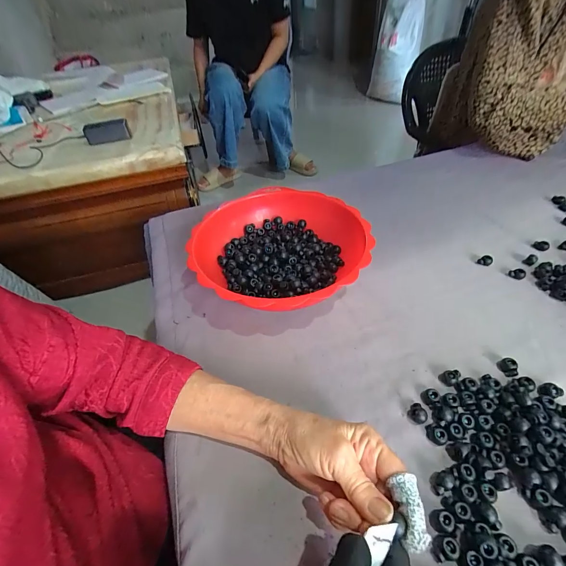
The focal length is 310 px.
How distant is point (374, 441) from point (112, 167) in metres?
1.065

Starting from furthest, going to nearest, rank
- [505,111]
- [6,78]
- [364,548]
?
[6,78] → [505,111] → [364,548]

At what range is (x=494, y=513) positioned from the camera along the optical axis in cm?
25.4

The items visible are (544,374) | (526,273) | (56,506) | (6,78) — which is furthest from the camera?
(6,78)

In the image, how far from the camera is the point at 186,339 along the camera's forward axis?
40.6 centimetres

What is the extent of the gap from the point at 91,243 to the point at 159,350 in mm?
1007

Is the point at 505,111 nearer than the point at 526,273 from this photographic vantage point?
No

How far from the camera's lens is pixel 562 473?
0.269m

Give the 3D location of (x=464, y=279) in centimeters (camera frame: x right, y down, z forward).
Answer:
(26.0, -0.5, 44.9)

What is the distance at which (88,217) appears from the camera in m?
1.081

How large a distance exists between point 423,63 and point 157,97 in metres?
1.138

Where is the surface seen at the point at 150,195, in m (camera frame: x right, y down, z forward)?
(-0.453, -0.299, 1.073)

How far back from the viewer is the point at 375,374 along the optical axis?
0.351 meters

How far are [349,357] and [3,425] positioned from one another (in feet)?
1.013

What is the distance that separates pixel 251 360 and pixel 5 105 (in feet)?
4.964

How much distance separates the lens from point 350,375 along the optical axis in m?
0.352

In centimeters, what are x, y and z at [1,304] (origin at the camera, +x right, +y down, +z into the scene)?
(-21.3, 1.6, 23.7)

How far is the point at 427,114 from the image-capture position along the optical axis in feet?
3.296

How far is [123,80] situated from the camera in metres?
1.665

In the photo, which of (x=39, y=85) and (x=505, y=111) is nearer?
(x=505, y=111)

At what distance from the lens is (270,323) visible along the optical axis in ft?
1.334

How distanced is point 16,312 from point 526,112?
887 millimetres

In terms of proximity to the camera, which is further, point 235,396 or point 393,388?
point 393,388
